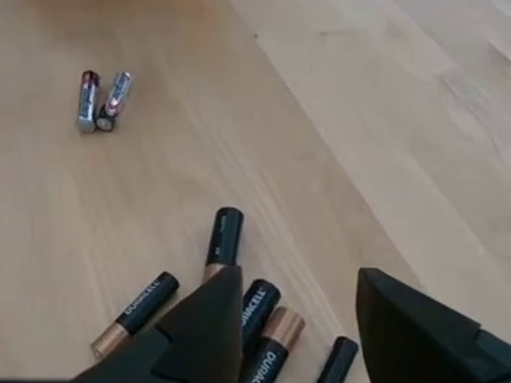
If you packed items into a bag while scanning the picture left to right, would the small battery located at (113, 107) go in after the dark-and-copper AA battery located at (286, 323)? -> No.
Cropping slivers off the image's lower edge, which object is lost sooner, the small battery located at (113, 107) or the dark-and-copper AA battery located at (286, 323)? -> The dark-and-copper AA battery.
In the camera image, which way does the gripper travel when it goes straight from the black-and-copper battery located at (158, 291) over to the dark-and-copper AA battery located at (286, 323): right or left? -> Right.
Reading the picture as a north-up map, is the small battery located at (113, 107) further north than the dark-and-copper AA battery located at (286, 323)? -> Yes.
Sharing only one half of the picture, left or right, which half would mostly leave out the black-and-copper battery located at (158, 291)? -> Right.
